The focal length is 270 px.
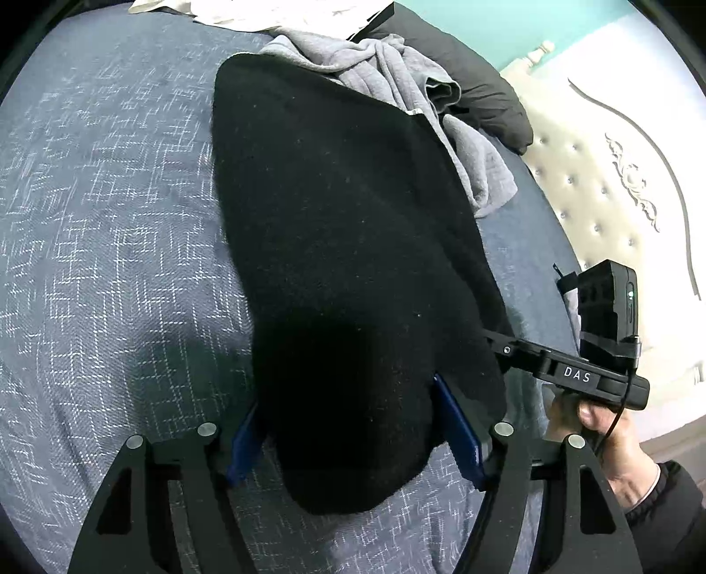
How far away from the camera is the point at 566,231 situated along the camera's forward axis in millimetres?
718

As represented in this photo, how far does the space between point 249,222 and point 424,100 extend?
28.1cm

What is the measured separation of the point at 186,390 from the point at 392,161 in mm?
192

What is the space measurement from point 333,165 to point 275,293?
0.083 meters

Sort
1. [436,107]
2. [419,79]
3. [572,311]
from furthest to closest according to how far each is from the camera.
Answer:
[572,311] → [436,107] → [419,79]

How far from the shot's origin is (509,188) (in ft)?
0.950

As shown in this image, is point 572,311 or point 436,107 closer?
point 436,107

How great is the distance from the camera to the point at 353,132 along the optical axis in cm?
17.1

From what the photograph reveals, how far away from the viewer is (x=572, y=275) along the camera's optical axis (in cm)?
46.9

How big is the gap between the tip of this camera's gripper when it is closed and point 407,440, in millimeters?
47

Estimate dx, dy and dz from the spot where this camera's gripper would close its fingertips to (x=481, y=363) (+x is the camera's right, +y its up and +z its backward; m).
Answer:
(0.070, 0.000, -0.006)

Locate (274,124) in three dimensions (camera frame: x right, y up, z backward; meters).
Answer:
(-0.049, 0.109, -0.138)

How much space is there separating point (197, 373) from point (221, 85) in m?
0.215

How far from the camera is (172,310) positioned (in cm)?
10.2

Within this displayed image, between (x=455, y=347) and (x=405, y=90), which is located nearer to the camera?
(x=455, y=347)

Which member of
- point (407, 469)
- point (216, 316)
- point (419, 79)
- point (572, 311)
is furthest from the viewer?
point (572, 311)

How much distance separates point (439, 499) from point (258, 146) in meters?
0.259

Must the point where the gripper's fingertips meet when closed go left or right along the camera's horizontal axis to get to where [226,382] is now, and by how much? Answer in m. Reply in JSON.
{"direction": "left", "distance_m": 0.057}

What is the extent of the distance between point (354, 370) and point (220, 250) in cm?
9.1

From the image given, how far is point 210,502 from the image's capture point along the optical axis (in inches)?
1.74

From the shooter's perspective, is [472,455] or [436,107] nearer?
[472,455]

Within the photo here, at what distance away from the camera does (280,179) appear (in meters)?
0.126

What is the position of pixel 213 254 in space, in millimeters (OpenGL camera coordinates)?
(-70, 23, -122)

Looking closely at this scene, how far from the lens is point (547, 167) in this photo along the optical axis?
2.412ft

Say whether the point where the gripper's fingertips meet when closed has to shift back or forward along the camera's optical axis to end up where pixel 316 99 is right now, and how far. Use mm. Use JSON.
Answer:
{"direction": "forward", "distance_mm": 38}

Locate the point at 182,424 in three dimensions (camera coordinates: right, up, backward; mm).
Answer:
(-72, -51, -88)

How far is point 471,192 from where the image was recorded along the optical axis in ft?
0.879
